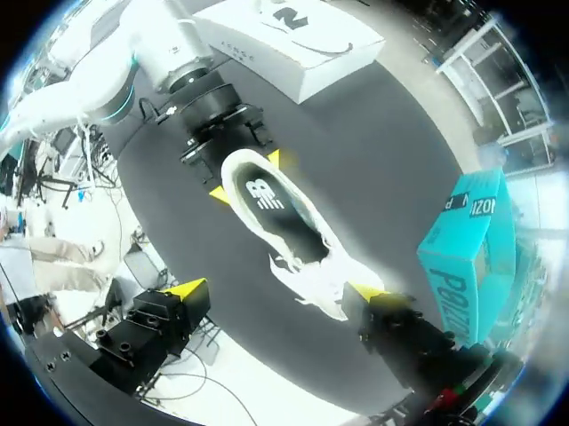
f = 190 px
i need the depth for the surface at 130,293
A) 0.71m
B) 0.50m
A

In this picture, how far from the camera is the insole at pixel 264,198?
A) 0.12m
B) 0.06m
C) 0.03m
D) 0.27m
D

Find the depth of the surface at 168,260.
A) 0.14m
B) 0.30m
B

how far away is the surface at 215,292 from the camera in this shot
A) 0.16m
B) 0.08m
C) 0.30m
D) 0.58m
C

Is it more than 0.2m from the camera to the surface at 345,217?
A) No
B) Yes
B

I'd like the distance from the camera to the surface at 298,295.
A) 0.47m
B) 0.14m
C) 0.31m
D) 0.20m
C

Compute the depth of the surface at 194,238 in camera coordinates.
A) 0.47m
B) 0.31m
B

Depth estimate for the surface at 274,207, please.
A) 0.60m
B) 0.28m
B

